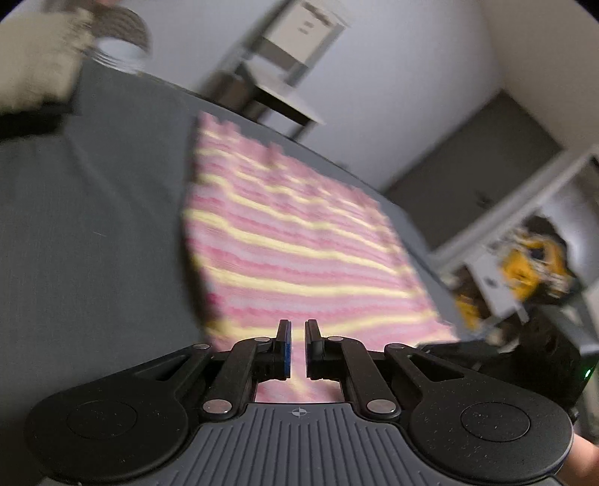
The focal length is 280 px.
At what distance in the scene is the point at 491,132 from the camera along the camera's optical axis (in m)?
2.210

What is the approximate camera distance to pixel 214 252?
0.230 metres

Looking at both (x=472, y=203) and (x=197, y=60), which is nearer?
(x=197, y=60)

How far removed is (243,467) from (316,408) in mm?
25

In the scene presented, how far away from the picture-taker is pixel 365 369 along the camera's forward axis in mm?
79

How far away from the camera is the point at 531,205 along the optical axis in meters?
1.548

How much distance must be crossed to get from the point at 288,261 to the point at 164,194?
14.9cm

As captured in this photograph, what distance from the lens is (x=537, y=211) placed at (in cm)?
167.3

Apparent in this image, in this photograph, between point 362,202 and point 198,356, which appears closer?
point 198,356

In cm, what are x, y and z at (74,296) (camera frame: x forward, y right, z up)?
(13.2, -14.0, -2.6)

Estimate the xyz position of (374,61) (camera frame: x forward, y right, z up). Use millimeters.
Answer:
(1602, 541, 1372)

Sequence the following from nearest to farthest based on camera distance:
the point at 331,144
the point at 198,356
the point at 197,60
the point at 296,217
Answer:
1. the point at 198,356
2. the point at 296,217
3. the point at 197,60
4. the point at 331,144

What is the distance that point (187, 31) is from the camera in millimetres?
1016

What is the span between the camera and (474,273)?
1878 millimetres

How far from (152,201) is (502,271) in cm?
225.8

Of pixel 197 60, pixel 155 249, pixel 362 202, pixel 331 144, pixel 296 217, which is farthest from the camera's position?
pixel 331 144

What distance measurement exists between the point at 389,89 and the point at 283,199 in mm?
2075

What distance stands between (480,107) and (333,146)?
1.851 metres

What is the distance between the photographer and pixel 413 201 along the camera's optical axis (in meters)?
2.808

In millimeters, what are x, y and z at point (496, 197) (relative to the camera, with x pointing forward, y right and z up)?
(2171, 1907, 546)

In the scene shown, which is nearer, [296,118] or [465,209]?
[296,118]

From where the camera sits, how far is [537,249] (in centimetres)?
160.6

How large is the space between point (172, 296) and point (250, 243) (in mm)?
109
